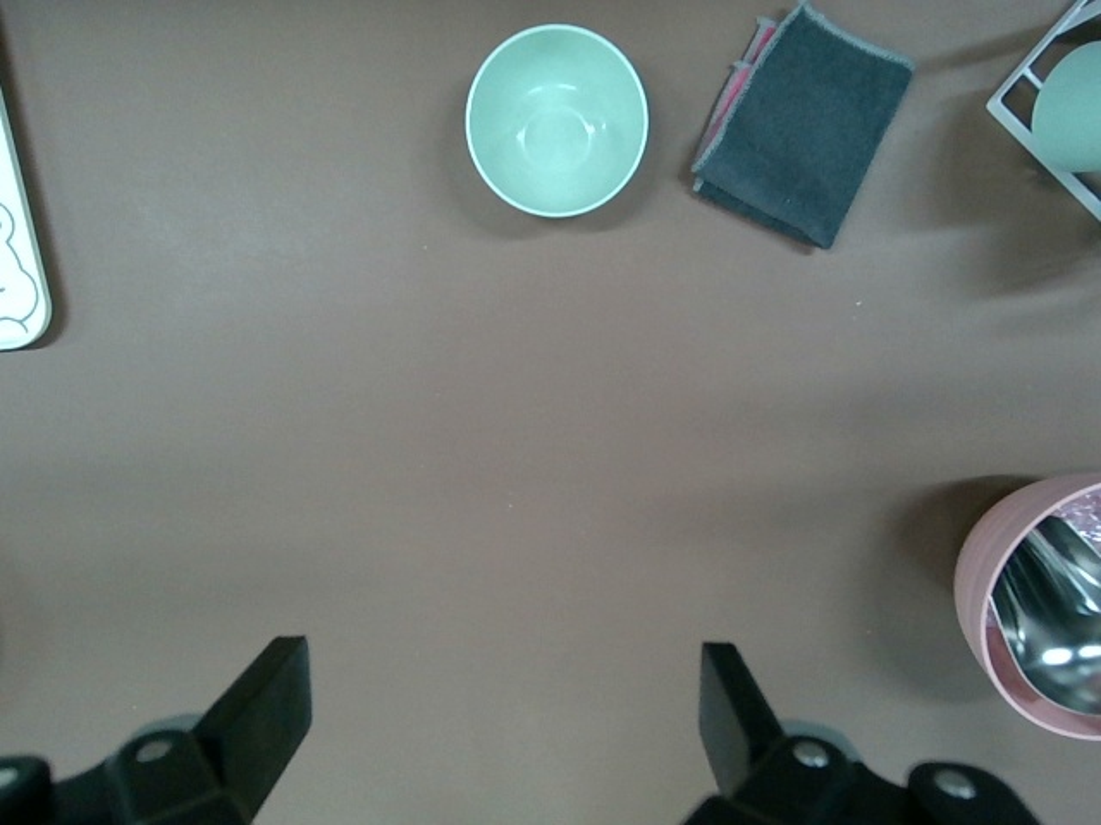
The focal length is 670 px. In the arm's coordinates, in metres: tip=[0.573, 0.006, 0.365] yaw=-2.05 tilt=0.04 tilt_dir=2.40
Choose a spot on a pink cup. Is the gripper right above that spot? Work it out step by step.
Pink cup: at (1000, 531)
Where the gripper would land: (541, 418)
Gap right in the image ≈ 0.325 m
Gap up in the image ≈ -0.072 m
Image right, in the arm's axes = (cos(yaw), sin(yaw)) = (cos(-2.05), sin(-2.05)) = (-0.461, -0.887)
Image up, in the arm's axes = (-sin(yaw), cos(yaw)) = (0.887, -0.461)
Move = gap right * image right + gap up * image up = 0.325 * (-0.461, -0.887) + (-0.072) * (0.887, -0.461) = (-0.214, -0.255) m
New position = tip + move = (0.573, 0.006) + (-0.214, -0.255) = (0.359, -0.249) m
Distance to move = sqrt((-0.214)^2 + (-0.255)^2) = 0.333 m
Lined up (within 0.02 m)? 0.333 >= 0.02, so no
